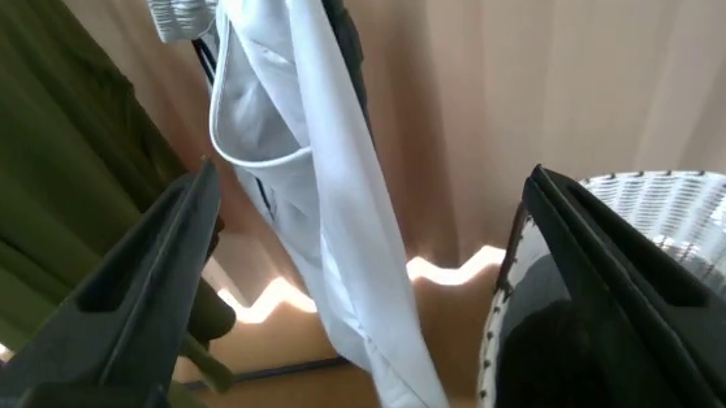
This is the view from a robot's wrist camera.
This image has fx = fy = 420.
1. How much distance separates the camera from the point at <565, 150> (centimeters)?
About 84 centimeters.
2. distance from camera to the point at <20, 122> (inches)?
I'd estimate 16 inches.
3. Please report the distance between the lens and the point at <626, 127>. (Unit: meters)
Looks like 0.81 meters.
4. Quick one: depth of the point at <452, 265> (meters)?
Its depth is about 1.04 meters.
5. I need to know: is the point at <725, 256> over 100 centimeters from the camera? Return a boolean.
false
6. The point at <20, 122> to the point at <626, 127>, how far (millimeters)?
I get 940 millimeters.
